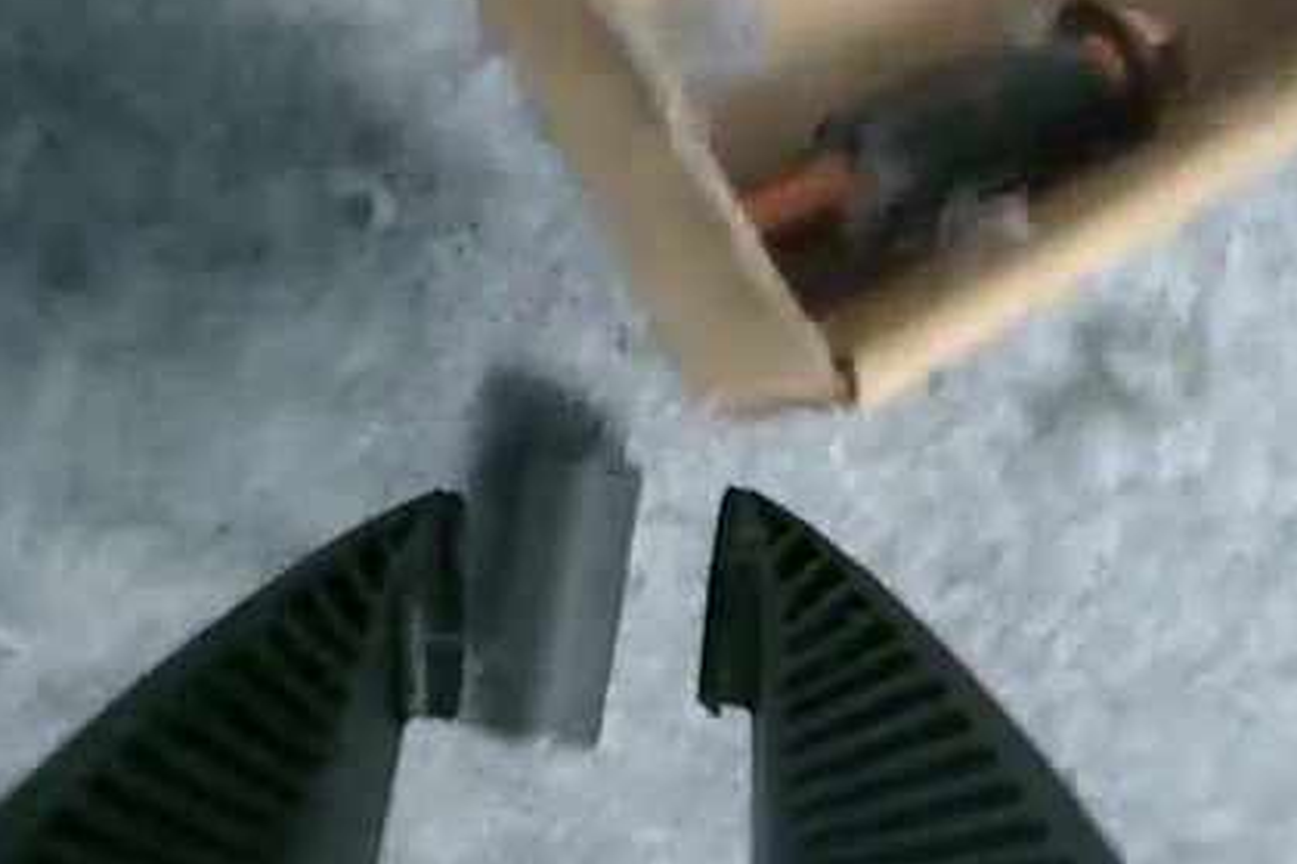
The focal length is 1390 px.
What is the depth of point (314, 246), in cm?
18.0
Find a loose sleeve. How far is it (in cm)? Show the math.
Position in the image: (552, 614)
Endpoints: (527, 738), (566, 387)
Span in the image = √((566 − 527)² + (738 − 387)²) = 353 px
Real span ≈ 4.4 cm
Distance = focal length × real span ÷ span in the image = 1390 × 4.4 ÷ 353 = 17.3 cm
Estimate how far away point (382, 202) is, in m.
0.18
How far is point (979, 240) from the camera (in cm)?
15.9
